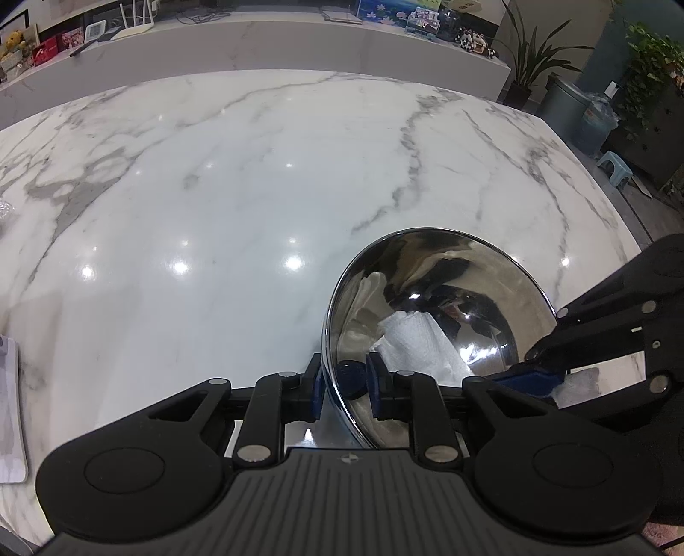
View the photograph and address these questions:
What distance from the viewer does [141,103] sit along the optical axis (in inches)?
11.81

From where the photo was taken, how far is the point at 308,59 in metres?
1.059

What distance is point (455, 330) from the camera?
174 millimetres

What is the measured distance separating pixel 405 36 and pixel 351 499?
1456mm

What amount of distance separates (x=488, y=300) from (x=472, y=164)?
21.9cm

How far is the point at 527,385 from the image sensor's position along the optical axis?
12.6 centimetres

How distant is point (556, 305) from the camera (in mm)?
242

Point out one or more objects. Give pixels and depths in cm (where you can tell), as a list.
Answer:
- shiny steel bowl (483, 273): 17.6 cm
- marble table (235, 192): 23.9 cm
- white card (8, 410)
- folded white paper towel (417, 337): 15.9 cm

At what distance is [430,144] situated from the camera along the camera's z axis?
332 millimetres

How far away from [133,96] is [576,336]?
0.526 meters

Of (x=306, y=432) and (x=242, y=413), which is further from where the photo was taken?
(x=306, y=432)

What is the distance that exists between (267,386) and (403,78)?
1467 millimetres

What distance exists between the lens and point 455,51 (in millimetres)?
1073

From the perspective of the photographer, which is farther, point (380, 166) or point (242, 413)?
point (380, 166)

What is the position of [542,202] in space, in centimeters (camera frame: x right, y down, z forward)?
(23.4, -10.1, 32.5)

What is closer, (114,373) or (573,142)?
(114,373)

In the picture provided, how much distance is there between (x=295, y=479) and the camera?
0.051 m

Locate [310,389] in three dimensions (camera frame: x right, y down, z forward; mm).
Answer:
(-13, 36, 107)
